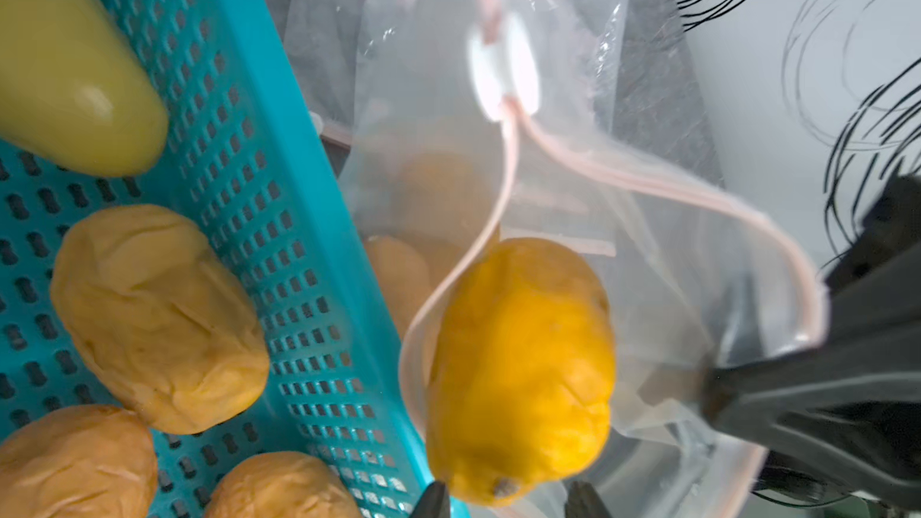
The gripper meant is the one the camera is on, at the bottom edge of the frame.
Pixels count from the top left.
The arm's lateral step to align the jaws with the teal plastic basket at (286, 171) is 7.3 cm left.
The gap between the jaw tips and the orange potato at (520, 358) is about 3.4 cm.
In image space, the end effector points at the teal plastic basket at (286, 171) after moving up.
